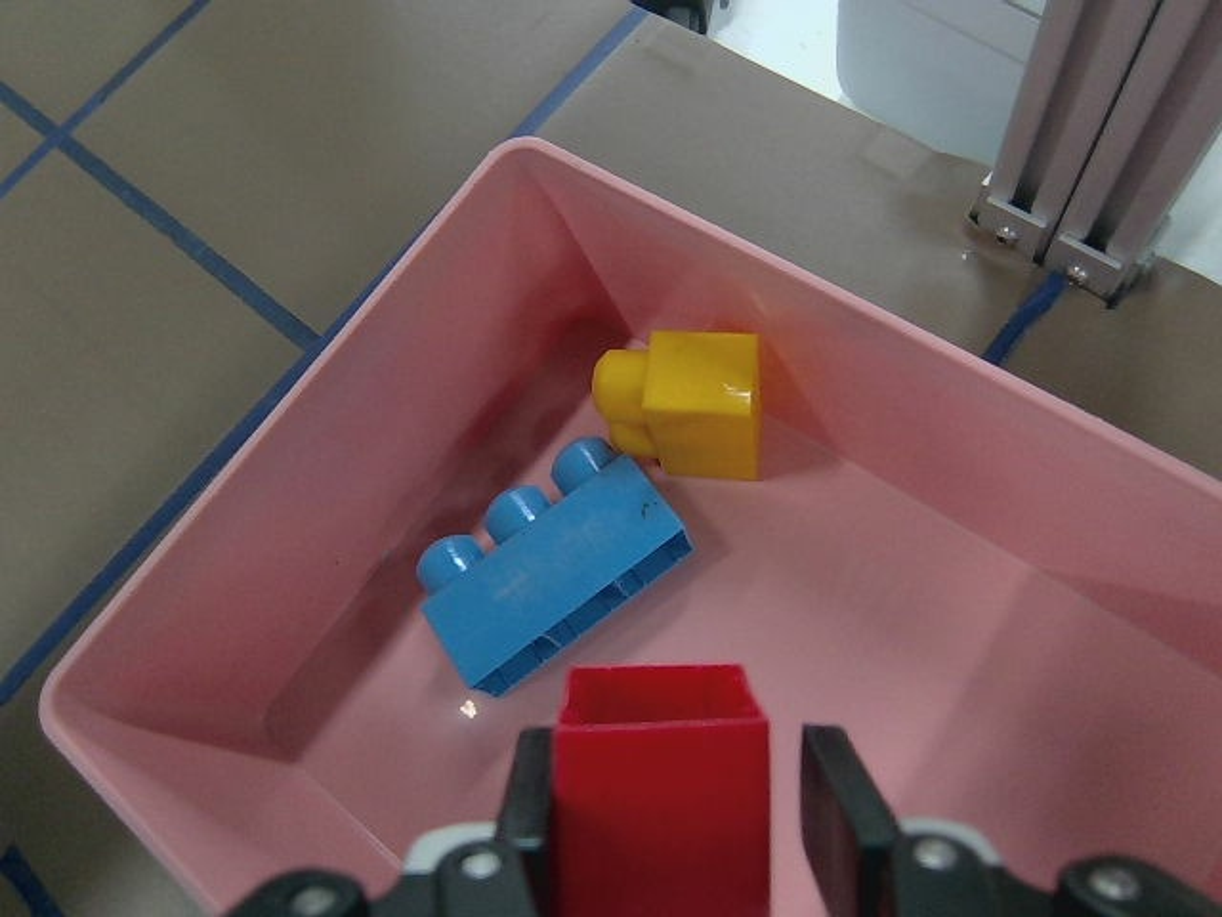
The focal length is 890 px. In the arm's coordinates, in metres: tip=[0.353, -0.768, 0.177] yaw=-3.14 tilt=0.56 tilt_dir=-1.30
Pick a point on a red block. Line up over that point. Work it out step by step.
Red block: pixel (659, 784)
Where the gripper would land: (680, 778)
Error right in the image ≈ 0.001 m
Error up in the image ≈ -0.004 m
Image right, in the arm's axes = (cos(yaw), sin(yaw)) = (cos(-3.14), sin(-3.14)) = (-1.000, -0.002)
Image up, in the arm's axes = (-sin(yaw), cos(yaw)) = (0.002, -1.000)
Move = error right · image right + error up · image up = 0.001 · (-1.000, -0.002) + (-0.004) · (0.002, -1.000) = (-0.001, 0.004) m
Goal = tip + move = (0.353, -0.768) + (-0.001, 0.004) = (0.352, -0.764) m
Distance to move = √((-0.001)² + 0.004²) = 0.004 m
Lined up before moving (within 0.02 m)? 0.004 < 0.02, so yes
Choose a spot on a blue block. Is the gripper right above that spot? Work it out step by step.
Blue block: pixel (556, 583)
Where the gripper would land: (680, 778)
Error right in the image ≈ -0.055 m
Error up in the image ≈ 0.077 m
Image right, in the arm's axes = (cos(yaw), sin(yaw)) = (cos(-3.14), sin(-3.14)) = (-1.000, -0.002)
Image up, in the arm's axes = (-sin(yaw), cos(yaw)) = (0.002, -1.000)
Move = error right · image right + error up · image up = -0.055 · (-1.000, -0.002) + 0.077 · (0.002, -1.000) = (0.055, -0.077) m
Goal = tip + move = (0.353, -0.768) + (0.055, -0.077) = (0.408, -0.845) m
Distance to move = √(0.055² + (-0.077)²) = 0.095 m
Lined up (within 0.02 m)? 0.095 ≥ 0.02, so no
